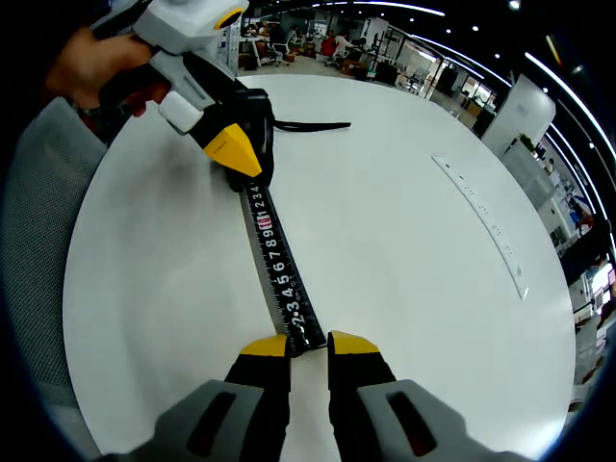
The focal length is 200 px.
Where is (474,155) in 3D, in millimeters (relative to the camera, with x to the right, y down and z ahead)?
(460, -236, 400)

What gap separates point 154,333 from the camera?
0.340ft

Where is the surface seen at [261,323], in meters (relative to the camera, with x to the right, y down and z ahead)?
(-0.034, 0.057, 0.126)

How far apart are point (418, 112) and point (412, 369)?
0.640m

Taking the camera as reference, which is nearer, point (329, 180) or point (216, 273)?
point (216, 273)

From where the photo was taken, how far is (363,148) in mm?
259

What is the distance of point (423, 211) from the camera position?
21.3 cm

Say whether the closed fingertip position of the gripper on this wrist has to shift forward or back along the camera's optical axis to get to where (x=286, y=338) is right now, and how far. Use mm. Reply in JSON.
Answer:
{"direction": "back", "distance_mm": 27}

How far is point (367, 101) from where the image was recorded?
0.392 metres

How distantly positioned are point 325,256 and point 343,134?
0.671 ft

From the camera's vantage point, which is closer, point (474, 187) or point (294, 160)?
point (294, 160)

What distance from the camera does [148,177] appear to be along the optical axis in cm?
17.5

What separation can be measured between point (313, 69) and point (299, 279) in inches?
175.69

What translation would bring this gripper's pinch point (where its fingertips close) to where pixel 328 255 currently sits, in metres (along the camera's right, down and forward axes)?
(0.010, -0.049, 0.037)

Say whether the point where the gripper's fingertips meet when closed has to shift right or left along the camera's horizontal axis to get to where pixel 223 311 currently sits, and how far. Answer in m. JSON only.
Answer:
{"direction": "left", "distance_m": 0.064}

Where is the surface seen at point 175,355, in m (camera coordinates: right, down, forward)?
(-0.094, 0.081, 0.101)

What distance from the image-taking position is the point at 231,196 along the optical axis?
0.582 feet

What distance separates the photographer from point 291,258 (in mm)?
143

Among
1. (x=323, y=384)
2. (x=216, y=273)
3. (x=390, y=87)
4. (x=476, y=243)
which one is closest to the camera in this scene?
(x=323, y=384)

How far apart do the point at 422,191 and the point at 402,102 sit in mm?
457

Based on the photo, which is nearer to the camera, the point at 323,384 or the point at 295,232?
the point at 323,384

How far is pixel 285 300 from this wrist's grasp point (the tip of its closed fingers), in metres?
0.030

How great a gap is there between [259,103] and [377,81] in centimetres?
487.7

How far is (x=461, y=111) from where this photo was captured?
11.423ft

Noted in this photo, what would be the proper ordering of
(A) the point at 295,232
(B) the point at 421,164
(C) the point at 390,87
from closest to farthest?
(A) the point at 295,232
(B) the point at 421,164
(C) the point at 390,87

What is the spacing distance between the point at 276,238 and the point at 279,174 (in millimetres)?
84

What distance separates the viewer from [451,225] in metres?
0.212
